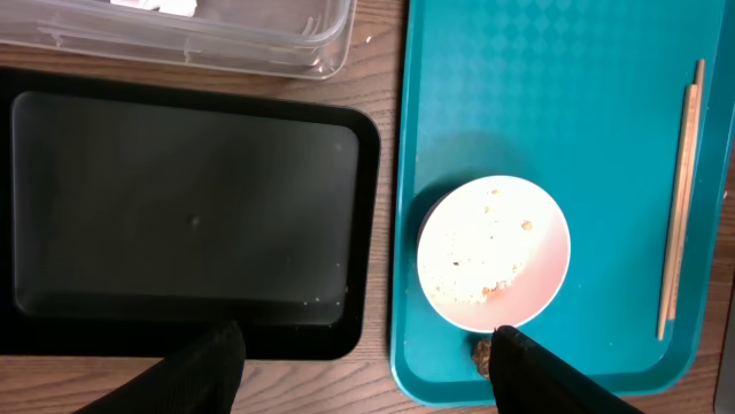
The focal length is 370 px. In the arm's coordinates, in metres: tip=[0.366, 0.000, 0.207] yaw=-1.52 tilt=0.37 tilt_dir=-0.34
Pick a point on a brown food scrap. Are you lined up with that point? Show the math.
Brown food scrap: pixel (480, 351)
Going straight down, the gripper lands at: (329, 220)
Gap right in the picture ~ 0.128 m
Gap up in the picture ~ -0.113 m
Picture right, in the arm's axes = (cos(yaw), sin(yaw)) = (cos(-1.52), sin(-1.52)) = (0.051, -0.999)
Picture up, in the arm's axes = (-sin(yaw), cos(yaw)) = (0.999, 0.051)
Move = gap right * picture right + gap up * picture up = 0.128 * (0.051, -0.999) + (-0.113) * (0.999, 0.051) = (-0.106, -0.134) m
Goal = tip + move = (0.366, 0.000) + (-0.106, -0.134) = (0.260, -0.134) m
Distance to move = sqrt((-0.106)**2 + (-0.134)**2) = 0.171 m
Lined up (within 0.02 m)? 0.171 >= 0.02, so no
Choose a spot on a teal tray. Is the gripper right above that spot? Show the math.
Teal tray: pixel (547, 79)
Going straight down, the gripper lands at: (329, 220)
Gap right in the picture ~ 0.182 m
Gap up in the picture ~ 0.118 m
Picture right, in the arm's axes = (cos(yaw), sin(yaw)) = (cos(-1.52), sin(-1.52)) = (0.051, -0.999)
Picture up, in the arm's axes = (-sin(yaw), cos(yaw)) = (0.999, 0.051)
Move = gap right * picture right + gap up * picture up = 0.182 * (0.051, -0.999) + 0.118 * (0.999, 0.051) = (0.127, -0.176) m
Goal = tip + move = (0.366, 0.000) + (0.127, -0.176) = (0.493, -0.176) m
Distance to move = sqrt(0.127**2 + (-0.176)**2) = 0.217 m
Lined up (within 0.02 m)? 0.217 >= 0.02, so no
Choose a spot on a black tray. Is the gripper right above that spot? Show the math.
Black tray: pixel (187, 207)
Going straight down, the gripper lands at: (329, 220)
Gap right in the picture ~ -0.109 m
Gap up in the picture ~ 0.011 m
Picture right, in the arm's axes = (cos(yaw), sin(yaw)) = (cos(-1.52), sin(-1.52)) = (0.051, -0.999)
Picture up, in the arm's axes = (-sin(yaw), cos(yaw)) = (0.999, 0.051)
Move = gap right * picture right + gap up * picture up = -0.109 * (0.051, -0.999) + 0.011 * (0.999, 0.051) = (0.005, 0.109) m
Goal = tip + move = (0.366, 0.000) + (0.005, 0.109) = (0.371, 0.109) m
Distance to move = sqrt(0.005**2 + 0.109**2) = 0.109 m
Lined up (within 0.02 m)? 0.109 >= 0.02, so no
